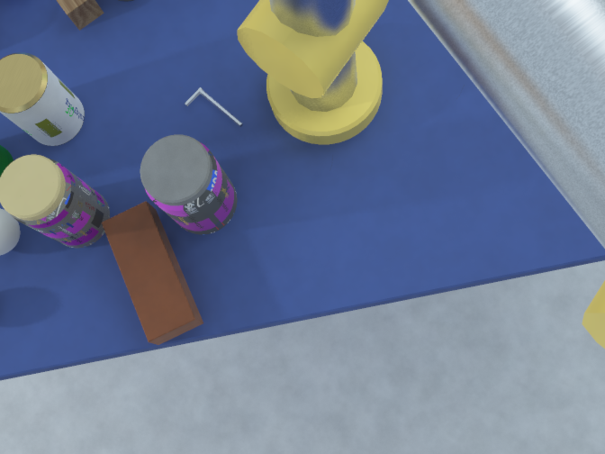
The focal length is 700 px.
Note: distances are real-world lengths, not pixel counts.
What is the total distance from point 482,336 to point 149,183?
96.6cm

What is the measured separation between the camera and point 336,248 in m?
0.81

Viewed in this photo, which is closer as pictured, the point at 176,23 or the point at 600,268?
the point at 176,23

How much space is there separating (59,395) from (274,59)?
3.692 ft

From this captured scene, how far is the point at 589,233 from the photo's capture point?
778 mm

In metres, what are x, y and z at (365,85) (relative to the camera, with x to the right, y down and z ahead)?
(0.072, -0.164, 0.813)

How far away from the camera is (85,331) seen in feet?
2.67

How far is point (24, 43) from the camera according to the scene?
3.013 ft

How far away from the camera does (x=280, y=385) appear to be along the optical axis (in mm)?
1490

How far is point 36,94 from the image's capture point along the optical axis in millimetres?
772

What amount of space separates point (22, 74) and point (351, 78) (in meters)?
0.37

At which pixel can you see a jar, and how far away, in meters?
[52, 201], 0.711 meters

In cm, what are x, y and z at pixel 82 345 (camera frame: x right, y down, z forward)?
(-25.5, 13.7, 80.9)

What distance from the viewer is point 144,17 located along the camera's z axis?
0.91 metres

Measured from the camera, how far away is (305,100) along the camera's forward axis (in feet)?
2.60

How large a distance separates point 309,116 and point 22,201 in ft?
1.07
